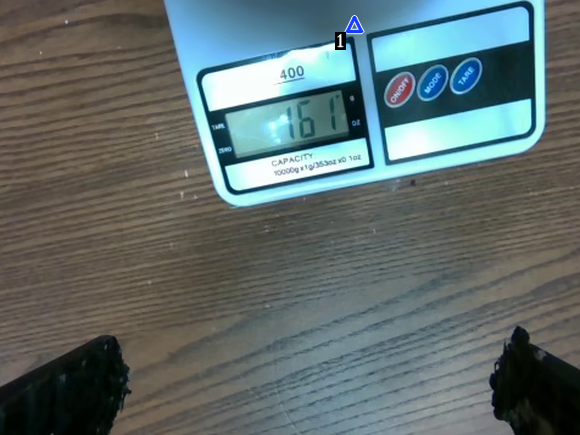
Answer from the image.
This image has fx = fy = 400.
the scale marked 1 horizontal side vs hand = right
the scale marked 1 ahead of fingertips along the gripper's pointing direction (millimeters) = 110
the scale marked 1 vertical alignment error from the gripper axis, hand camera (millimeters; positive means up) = +73
